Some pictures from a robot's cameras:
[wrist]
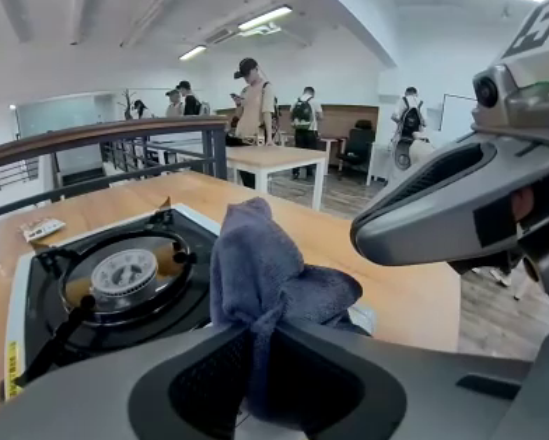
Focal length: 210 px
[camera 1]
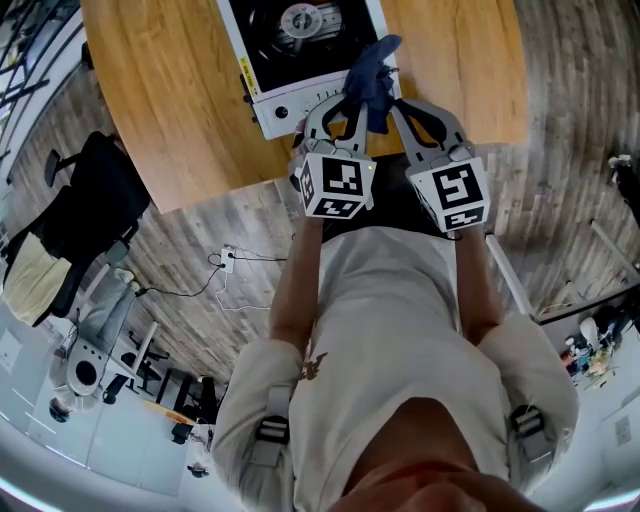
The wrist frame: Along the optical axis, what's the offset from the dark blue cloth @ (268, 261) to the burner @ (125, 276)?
It's 6.2 centimetres deeper.
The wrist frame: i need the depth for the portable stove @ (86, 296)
That's 11.8 centimetres.
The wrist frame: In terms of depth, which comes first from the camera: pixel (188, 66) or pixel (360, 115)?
The closer one is pixel (360, 115).
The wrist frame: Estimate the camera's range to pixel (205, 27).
Around 347.0 centimetres.
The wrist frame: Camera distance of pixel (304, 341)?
I'd say 8.1 centimetres.
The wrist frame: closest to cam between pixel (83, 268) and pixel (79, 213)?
Pixel (83, 268) is nearer.
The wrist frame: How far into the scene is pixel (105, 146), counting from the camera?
Somewhere near 394.8 centimetres.
